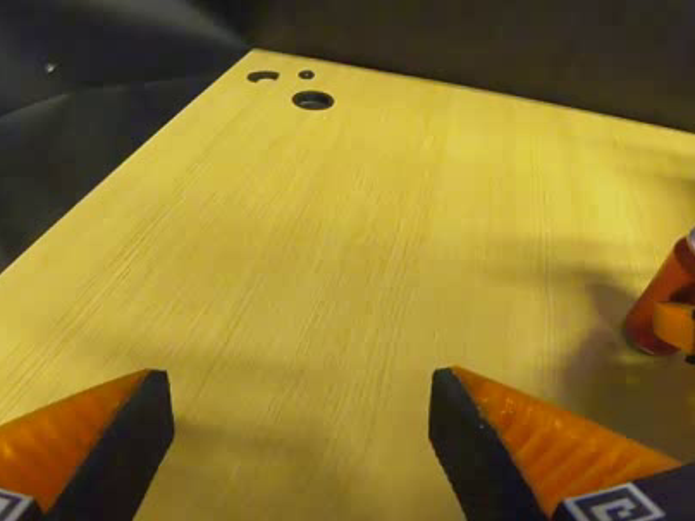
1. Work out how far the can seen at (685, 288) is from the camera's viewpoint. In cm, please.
Close to 35.8 centimetres.
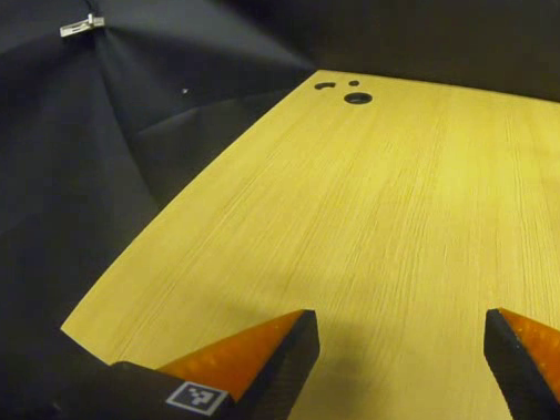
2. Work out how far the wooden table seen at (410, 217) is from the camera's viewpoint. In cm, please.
Close to 38.8 centimetres.
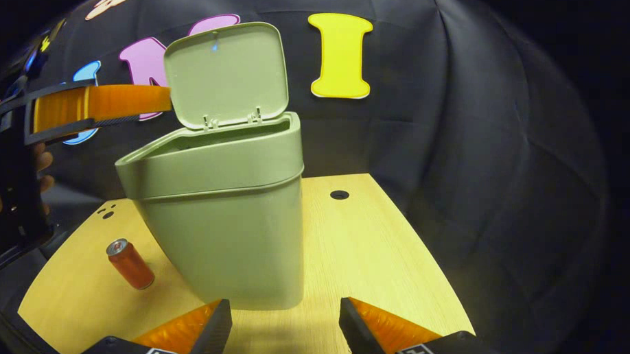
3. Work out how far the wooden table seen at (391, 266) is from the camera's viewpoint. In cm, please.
Close to 38.0 centimetres.
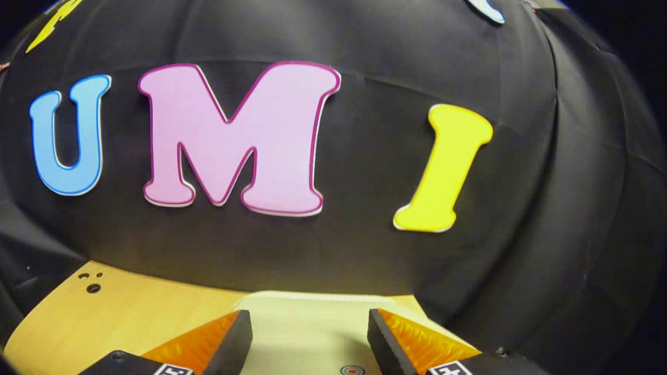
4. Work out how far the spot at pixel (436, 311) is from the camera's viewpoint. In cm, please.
Close to 64.7 centimetres.
